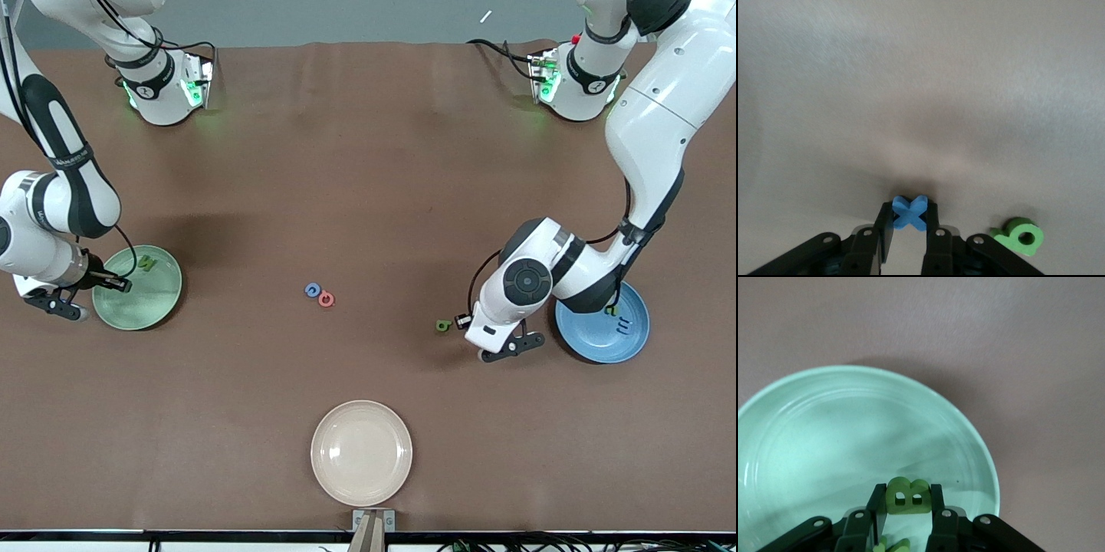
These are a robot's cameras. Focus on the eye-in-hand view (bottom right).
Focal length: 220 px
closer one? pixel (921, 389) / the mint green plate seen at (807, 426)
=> pixel (921, 389)
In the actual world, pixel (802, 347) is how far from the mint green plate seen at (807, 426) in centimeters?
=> 5.6cm
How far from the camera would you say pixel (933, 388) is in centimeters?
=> 15.7cm
